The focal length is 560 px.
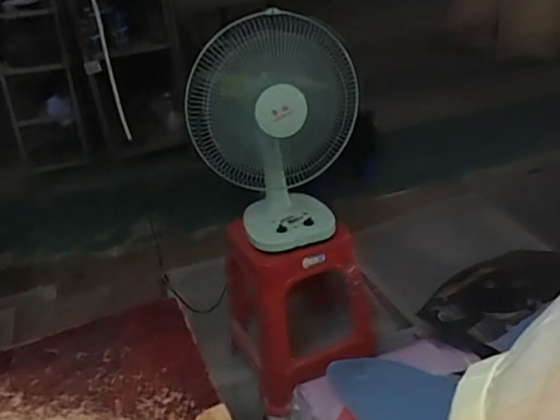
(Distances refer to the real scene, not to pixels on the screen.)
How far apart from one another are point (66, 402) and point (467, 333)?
4.113 ft

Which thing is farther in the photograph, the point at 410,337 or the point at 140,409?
the point at 410,337

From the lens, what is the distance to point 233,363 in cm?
178.6

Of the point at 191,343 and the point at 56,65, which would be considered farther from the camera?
the point at 56,65

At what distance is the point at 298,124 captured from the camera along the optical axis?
1330 millimetres

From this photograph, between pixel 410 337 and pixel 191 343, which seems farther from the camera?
pixel 410 337

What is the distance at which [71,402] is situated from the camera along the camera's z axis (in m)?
0.612

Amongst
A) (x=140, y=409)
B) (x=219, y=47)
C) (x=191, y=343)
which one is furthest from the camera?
(x=219, y=47)

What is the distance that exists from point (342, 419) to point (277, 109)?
29.33 inches

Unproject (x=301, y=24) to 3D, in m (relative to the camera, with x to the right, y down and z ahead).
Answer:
(0.047, -0.414, 1.240)

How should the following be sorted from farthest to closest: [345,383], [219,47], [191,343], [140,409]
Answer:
1. [345,383]
2. [219,47]
3. [191,343]
4. [140,409]

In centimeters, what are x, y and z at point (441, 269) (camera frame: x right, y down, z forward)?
(58.7, 21.5, 202.0)

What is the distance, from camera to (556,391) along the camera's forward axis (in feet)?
0.769

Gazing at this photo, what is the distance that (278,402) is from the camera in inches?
62.40

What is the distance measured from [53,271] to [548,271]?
1.712 metres

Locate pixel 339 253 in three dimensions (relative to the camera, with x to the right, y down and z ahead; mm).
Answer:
(162, 118, 1515)

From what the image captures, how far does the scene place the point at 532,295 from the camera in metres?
1.605

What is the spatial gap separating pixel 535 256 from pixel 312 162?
33.97 inches

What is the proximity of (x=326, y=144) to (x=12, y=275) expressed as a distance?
1.330 metres

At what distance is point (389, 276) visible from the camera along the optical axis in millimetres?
1997

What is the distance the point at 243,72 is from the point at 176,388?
37.94 inches

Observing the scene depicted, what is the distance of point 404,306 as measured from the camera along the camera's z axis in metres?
1.944

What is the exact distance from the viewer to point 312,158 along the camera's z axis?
4.551 feet
